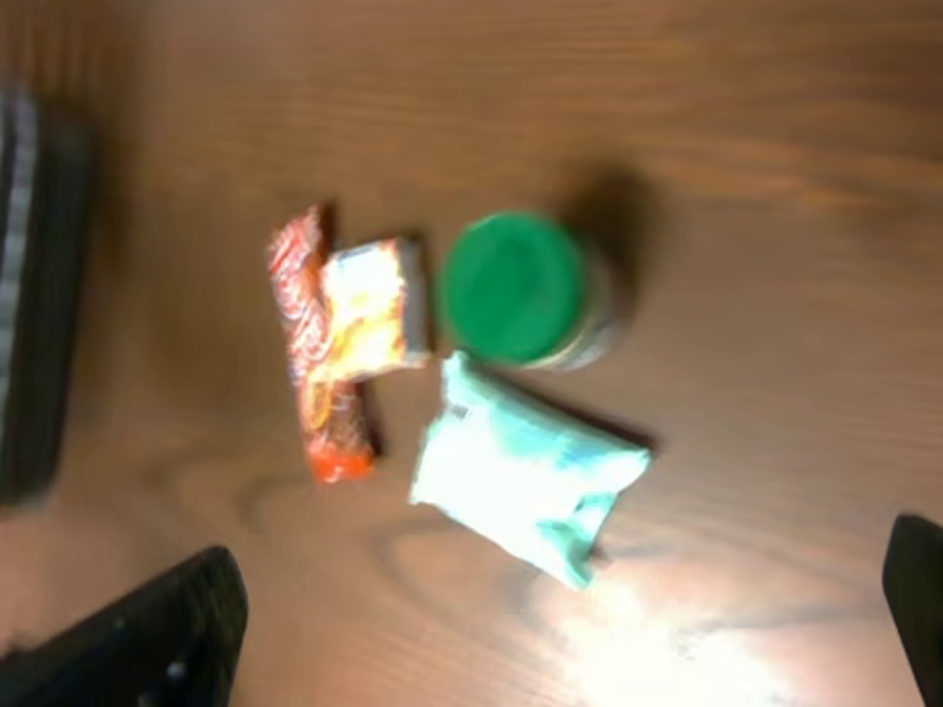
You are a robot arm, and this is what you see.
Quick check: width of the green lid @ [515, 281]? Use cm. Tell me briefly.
The true width of the green lid @ [515, 281] is 6.4 cm.
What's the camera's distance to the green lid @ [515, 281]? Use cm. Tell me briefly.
Looking through the camera, the green lid @ [515, 281] is about 26.8 cm away.
